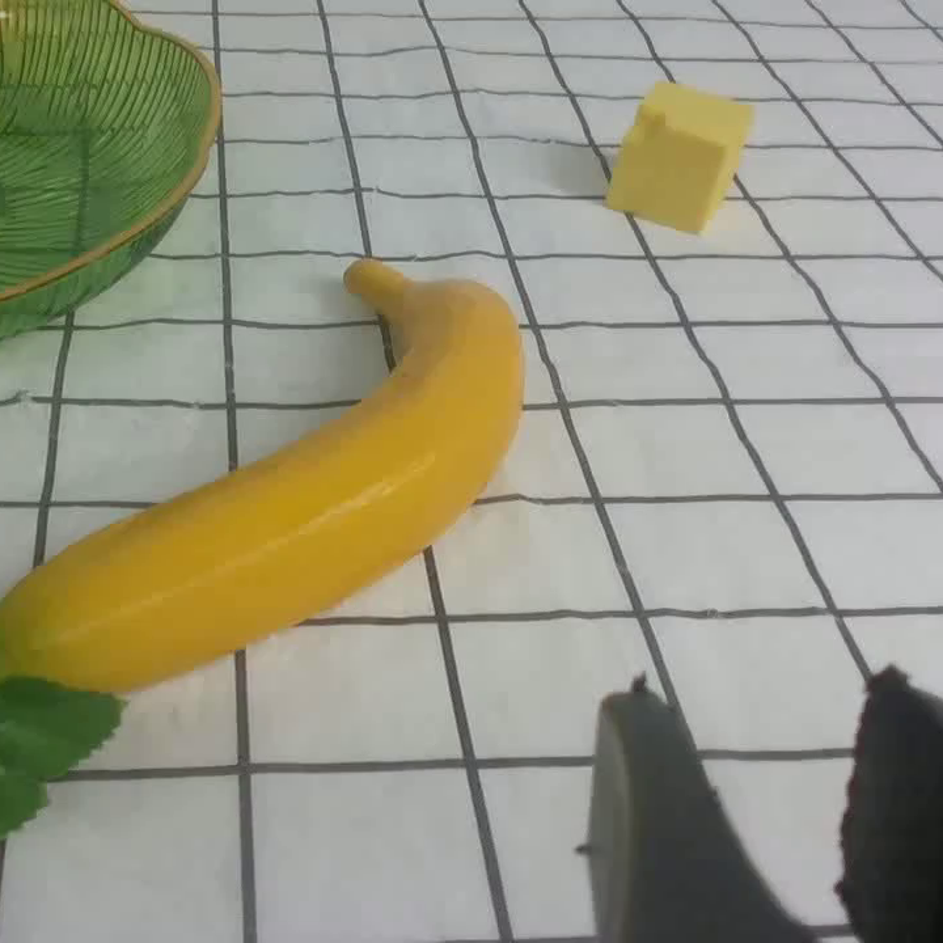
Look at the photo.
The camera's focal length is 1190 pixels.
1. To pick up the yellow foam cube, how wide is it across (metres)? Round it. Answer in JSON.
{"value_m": 0.04}
